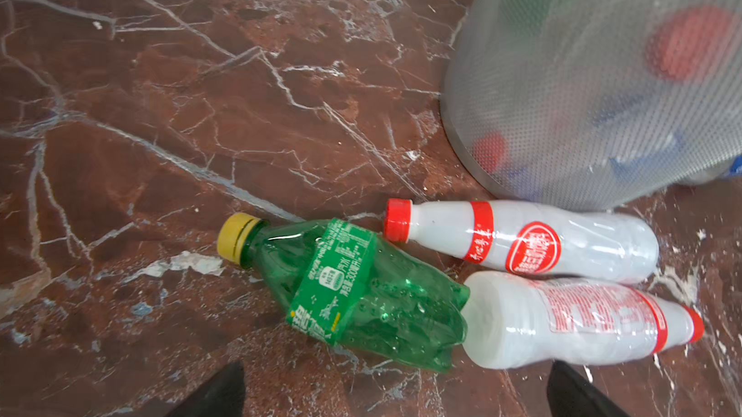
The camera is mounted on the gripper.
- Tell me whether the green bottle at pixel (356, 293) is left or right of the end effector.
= left
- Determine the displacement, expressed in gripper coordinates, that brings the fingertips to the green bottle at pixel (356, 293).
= left: 2.1 cm, down: 3.8 cm, forward: 8.1 cm
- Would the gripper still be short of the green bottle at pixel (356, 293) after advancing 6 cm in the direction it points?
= yep
